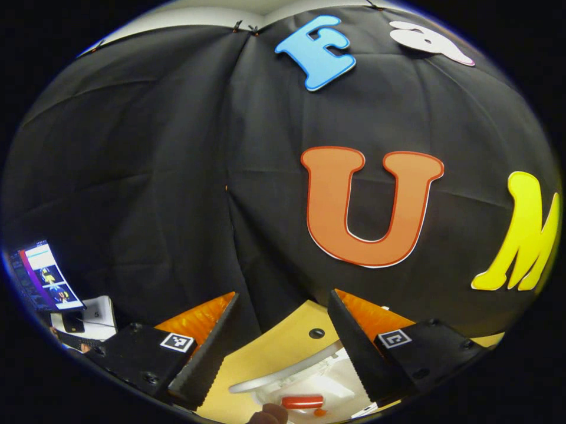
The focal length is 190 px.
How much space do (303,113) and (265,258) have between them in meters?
0.503

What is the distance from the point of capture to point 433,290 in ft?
0.898

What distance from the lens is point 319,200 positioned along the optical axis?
1.378ft

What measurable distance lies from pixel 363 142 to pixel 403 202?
0.520 feet

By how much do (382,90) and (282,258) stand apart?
56.3 centimetres

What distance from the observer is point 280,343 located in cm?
43.6

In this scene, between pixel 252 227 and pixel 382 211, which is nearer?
pixel 382 211

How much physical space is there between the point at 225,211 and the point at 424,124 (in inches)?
24.29

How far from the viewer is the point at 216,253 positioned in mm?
619

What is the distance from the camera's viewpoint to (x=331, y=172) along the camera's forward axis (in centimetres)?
39.0

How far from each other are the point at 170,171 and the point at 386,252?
1.978 feet

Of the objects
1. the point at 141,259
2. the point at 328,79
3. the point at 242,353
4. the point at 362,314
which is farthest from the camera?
the point at 141,259

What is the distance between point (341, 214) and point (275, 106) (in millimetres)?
367

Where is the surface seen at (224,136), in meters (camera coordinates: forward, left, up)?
(0.547, 0.191, 0.280)

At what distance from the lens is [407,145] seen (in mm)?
279

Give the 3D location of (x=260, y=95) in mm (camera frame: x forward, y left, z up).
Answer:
(455, 69, 393)

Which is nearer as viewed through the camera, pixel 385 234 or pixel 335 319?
pixel 335 319

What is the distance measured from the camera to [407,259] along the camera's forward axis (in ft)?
1.025

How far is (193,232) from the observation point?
0.562 m

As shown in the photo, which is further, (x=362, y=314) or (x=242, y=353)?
(x=242, y=353)

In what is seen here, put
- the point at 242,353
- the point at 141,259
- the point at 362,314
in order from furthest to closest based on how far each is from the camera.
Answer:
1. the point at 141,259
2. the point at 242,353
3. the point at 362,314

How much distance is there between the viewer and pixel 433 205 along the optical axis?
26.7cm

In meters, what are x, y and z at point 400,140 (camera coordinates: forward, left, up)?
(0.286, -0.223, 0.158)
